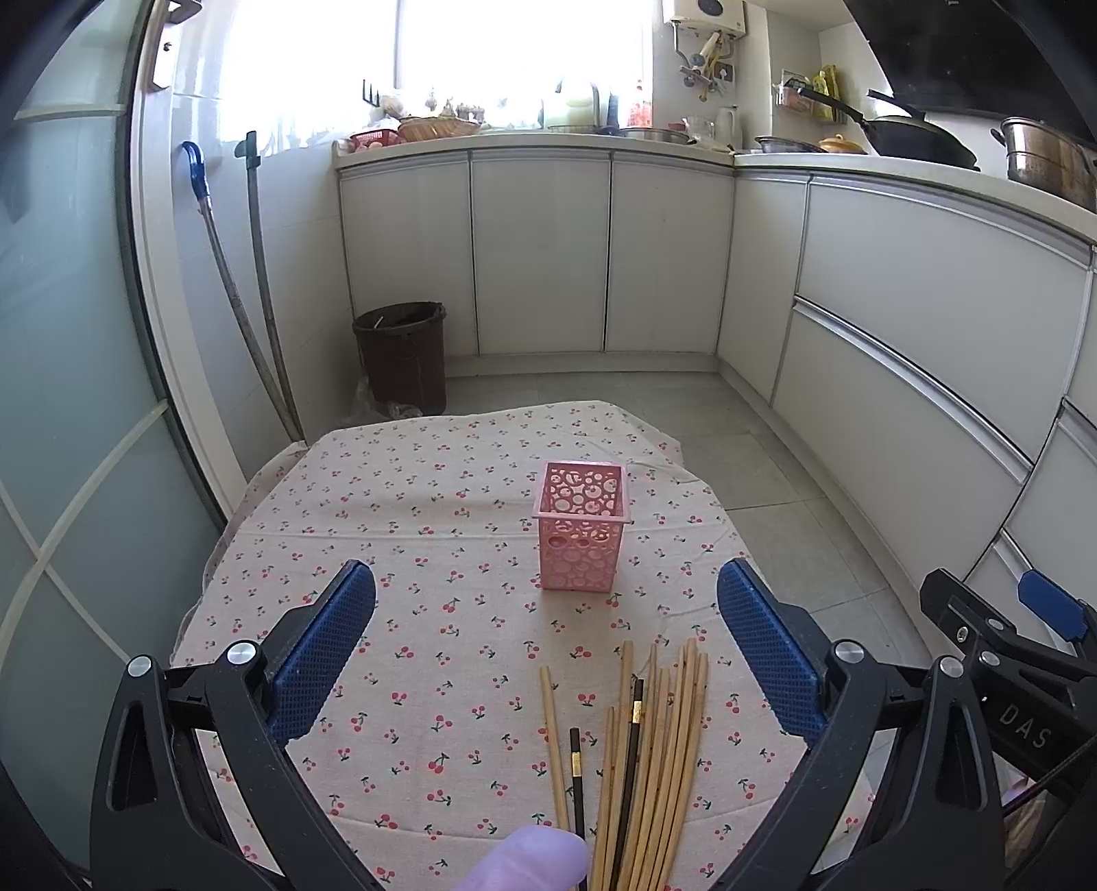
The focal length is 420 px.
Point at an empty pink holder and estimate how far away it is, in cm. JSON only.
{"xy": [581, 526], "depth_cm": 33.2}
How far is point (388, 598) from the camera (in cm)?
36.9
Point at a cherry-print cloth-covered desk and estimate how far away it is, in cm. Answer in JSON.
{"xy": [424, 548], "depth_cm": 42.7}
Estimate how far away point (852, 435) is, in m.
0.72
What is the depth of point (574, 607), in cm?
36.7
